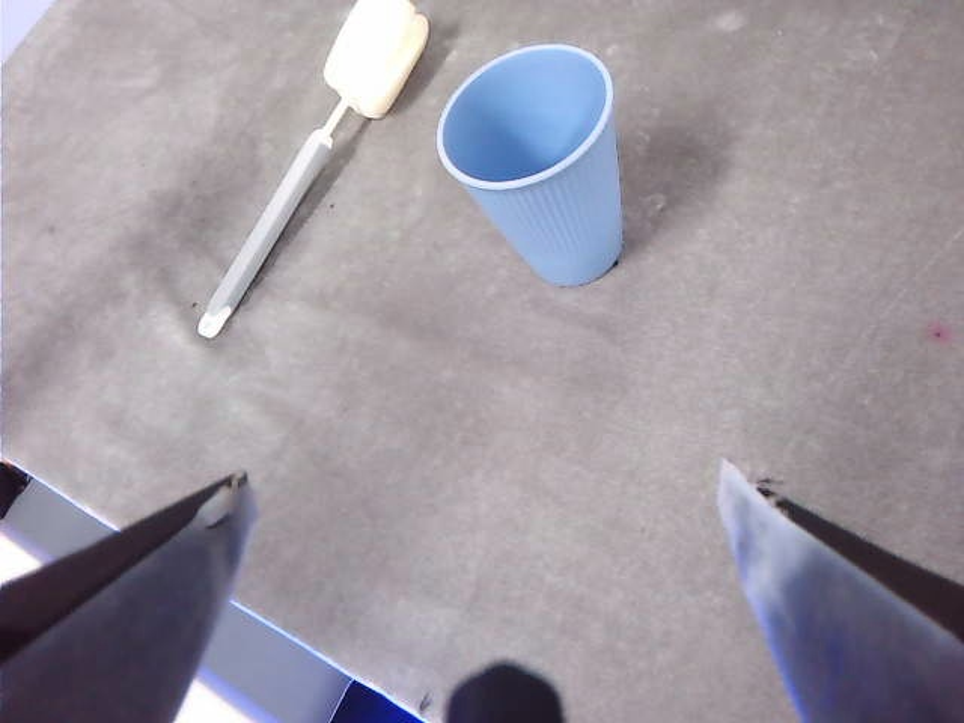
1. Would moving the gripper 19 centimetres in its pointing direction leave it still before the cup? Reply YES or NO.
YES.
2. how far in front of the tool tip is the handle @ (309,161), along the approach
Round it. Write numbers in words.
Forty centimetres.
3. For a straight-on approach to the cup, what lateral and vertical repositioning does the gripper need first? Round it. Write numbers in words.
Two centimetres right, then five centimetres up.
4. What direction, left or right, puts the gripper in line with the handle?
Left.
